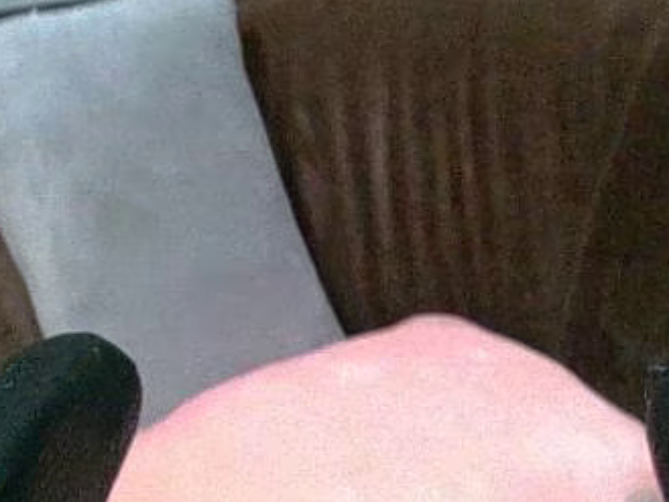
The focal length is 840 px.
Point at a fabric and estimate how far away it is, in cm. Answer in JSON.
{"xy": [104, 131], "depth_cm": 64.6}
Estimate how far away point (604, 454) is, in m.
0.562
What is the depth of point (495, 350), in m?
0.636
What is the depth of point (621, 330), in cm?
68.6
